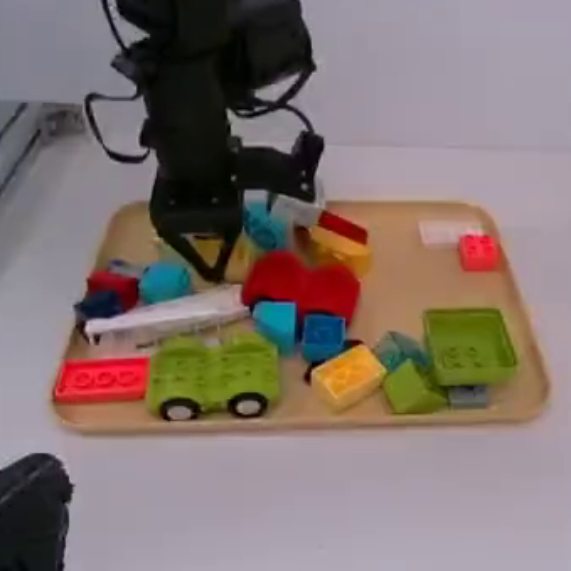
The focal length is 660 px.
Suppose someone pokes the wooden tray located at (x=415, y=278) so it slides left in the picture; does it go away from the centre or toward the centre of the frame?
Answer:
Toward the centre.
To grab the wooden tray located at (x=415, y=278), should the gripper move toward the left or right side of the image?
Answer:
Right.
